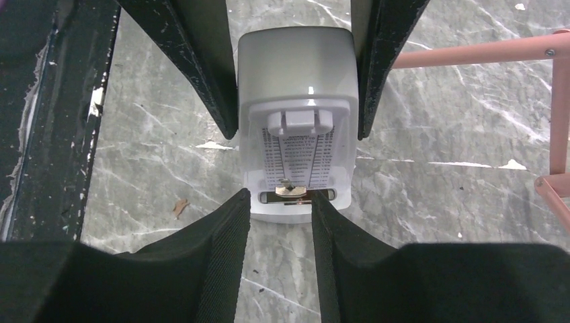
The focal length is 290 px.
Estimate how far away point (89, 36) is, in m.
0.303
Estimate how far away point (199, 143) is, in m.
0.288
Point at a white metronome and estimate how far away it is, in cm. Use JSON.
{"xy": [298, 75], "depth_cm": 9.0}
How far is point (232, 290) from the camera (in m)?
0.109
